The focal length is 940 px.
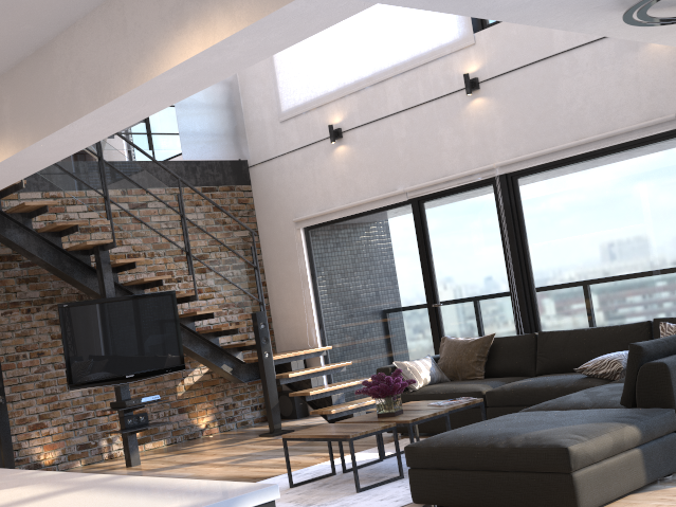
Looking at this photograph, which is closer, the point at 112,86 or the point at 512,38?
the point at 112,86

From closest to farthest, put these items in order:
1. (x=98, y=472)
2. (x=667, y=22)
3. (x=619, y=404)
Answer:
1. (x=667, y=22)
2. (x=619, y=404)
3. (x=98, y=472)

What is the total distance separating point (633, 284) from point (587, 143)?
117 cm

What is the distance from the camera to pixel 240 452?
8.11 metres

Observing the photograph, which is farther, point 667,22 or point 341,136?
point 341,136

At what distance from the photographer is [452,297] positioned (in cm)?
887

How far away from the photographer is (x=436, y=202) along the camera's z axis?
8.93 meters

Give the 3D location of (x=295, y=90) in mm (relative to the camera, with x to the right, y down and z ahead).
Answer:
(-455, -1722, 10038)

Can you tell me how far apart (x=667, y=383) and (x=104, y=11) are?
11.1 ft

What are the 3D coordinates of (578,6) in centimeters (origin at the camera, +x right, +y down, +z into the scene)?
(86, -88, 351)

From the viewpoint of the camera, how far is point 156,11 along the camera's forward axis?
402cm

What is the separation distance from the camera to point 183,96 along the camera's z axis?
176 inches

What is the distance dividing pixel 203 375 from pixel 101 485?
725 cm

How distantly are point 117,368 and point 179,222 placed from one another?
1.52 meters

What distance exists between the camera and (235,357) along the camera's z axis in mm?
9486

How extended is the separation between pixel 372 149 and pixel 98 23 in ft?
17.0

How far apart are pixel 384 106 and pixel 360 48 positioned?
2.15ft

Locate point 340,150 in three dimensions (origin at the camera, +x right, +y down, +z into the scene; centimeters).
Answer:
(1, -104, 965)

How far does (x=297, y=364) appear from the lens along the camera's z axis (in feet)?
31.8

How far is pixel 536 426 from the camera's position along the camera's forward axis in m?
4.75

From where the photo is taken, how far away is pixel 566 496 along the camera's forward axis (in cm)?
428

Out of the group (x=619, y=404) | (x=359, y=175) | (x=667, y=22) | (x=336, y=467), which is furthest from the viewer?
(x=359, y=175)

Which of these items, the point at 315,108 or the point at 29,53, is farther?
the point at 315,108
